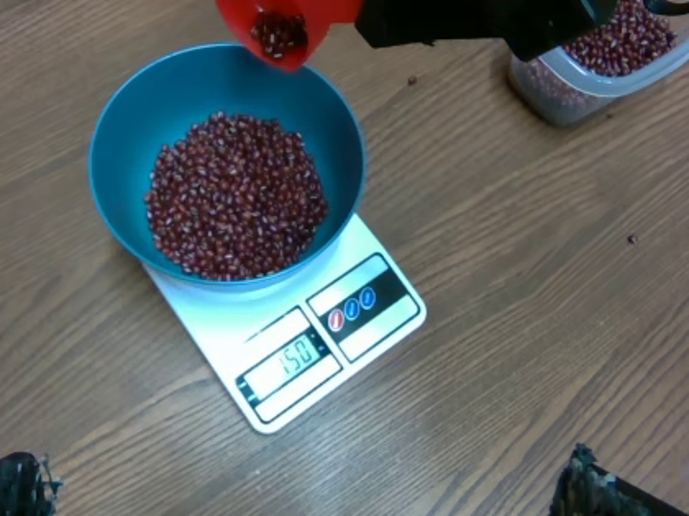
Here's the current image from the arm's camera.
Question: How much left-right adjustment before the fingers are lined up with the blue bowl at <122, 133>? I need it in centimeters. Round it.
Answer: left 12

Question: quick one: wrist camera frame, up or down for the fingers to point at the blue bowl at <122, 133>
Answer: up

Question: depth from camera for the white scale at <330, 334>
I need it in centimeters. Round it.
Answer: 38

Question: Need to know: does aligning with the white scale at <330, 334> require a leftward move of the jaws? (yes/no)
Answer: no

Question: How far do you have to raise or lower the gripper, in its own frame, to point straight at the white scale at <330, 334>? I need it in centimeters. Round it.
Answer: down 12

